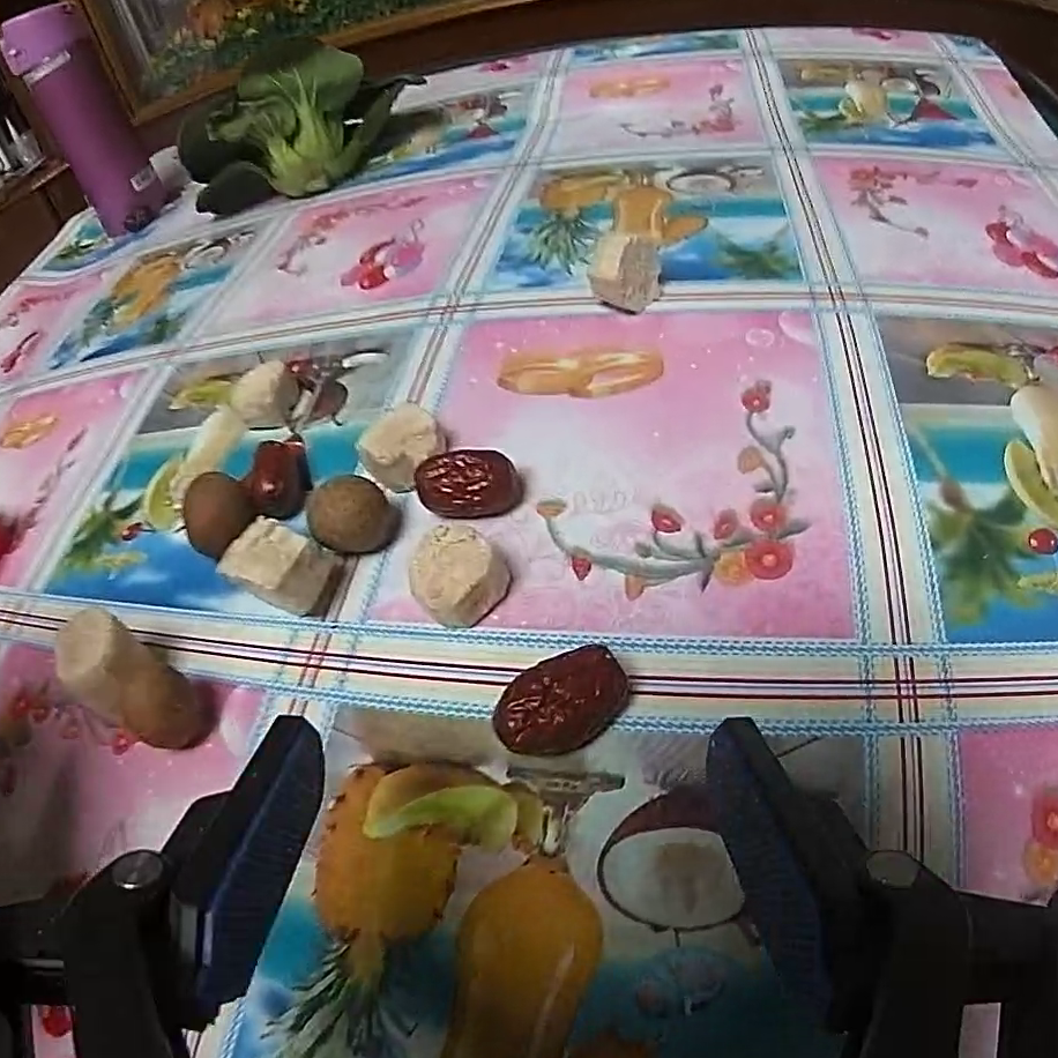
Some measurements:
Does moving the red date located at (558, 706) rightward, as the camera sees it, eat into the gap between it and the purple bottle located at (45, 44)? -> No
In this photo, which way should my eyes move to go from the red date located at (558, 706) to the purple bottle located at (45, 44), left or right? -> Left
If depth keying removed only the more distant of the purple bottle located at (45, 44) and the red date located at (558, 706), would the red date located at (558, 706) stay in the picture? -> Yes
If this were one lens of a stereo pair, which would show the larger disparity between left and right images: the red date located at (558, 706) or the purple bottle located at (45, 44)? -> The red date
